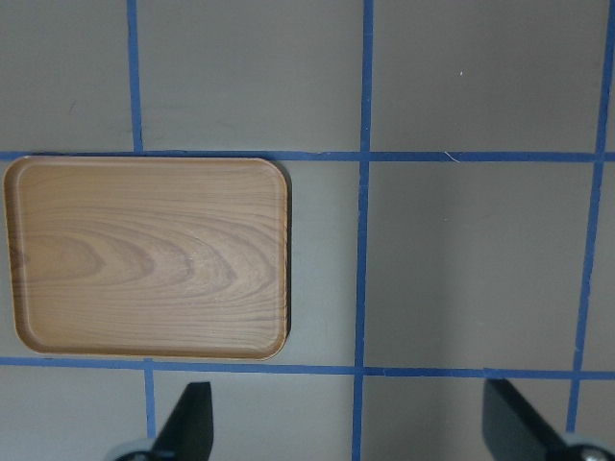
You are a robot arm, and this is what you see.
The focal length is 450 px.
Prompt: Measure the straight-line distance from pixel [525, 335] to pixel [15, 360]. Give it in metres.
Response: About 0.584 metres.

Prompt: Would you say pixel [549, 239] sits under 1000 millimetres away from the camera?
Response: Yes.

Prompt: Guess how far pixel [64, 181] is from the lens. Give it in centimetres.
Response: About 48.6 centimetres.

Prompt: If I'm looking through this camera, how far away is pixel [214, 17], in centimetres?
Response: About 45.6 centimetres.

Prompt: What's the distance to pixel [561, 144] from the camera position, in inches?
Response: About 18.1 inches.

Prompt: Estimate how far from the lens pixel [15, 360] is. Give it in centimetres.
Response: About 51.9 centimetres.

